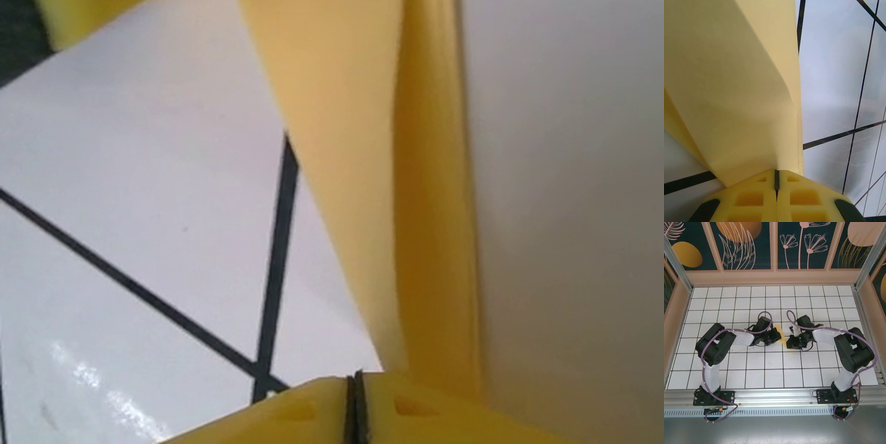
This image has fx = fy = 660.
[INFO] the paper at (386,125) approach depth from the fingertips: 1.7 centimetres.
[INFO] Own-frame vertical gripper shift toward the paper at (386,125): Up.
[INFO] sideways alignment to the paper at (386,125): 0.4 centimetres to the right.
